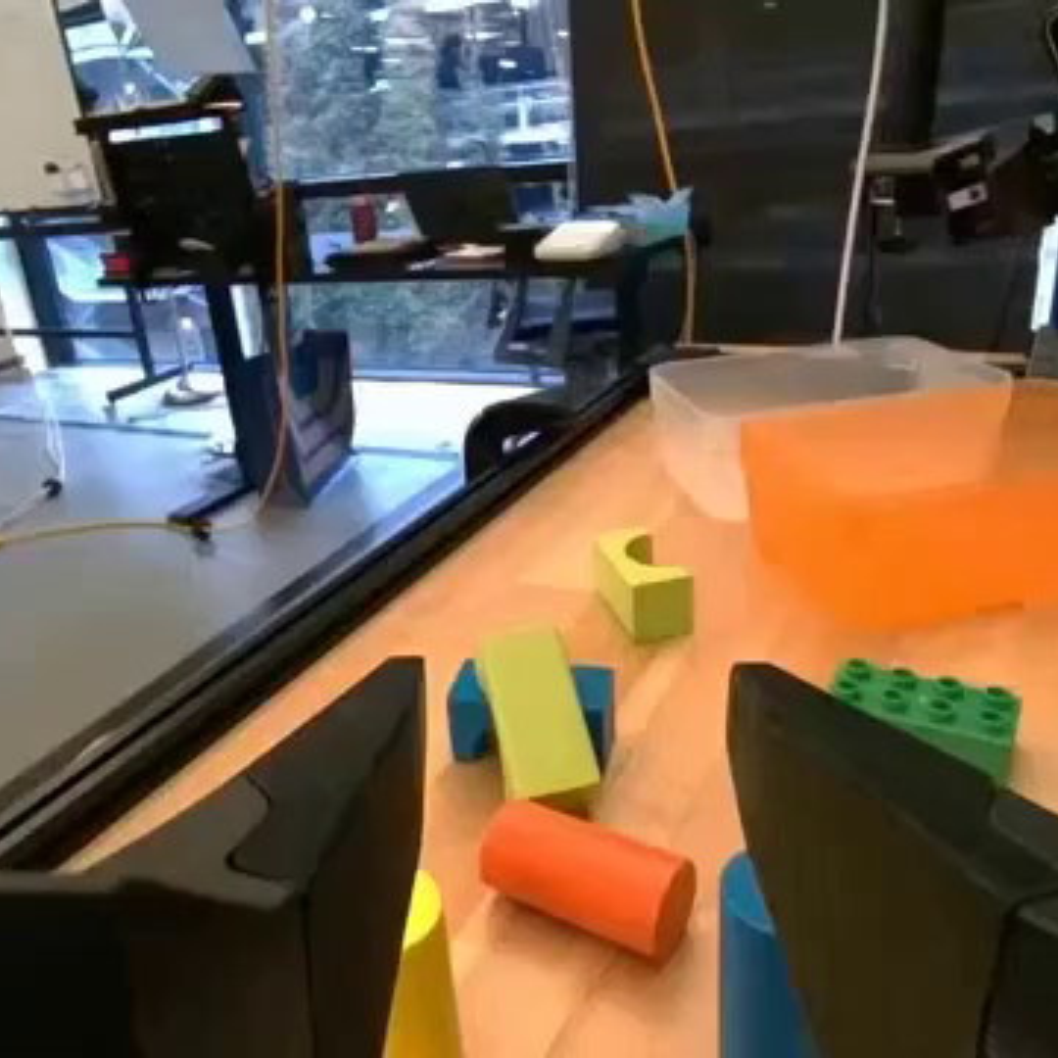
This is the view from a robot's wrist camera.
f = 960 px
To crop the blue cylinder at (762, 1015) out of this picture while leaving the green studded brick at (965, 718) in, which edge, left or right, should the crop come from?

left

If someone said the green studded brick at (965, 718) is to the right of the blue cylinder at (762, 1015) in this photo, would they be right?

yes

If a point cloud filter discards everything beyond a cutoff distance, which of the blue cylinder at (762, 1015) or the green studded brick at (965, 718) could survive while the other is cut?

the blue cylinder

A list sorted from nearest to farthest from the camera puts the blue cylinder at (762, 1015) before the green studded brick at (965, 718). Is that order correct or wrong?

correct

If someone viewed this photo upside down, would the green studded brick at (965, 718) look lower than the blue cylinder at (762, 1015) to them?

yes

